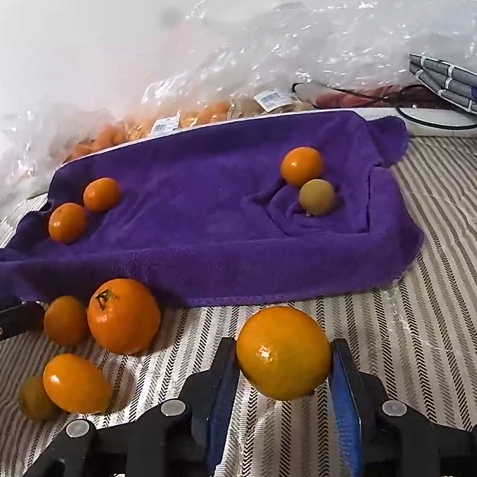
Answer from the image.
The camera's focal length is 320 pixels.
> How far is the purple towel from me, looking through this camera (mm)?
237
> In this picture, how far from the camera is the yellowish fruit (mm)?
210
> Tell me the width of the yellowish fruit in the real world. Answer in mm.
25
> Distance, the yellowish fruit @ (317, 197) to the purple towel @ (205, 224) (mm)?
87
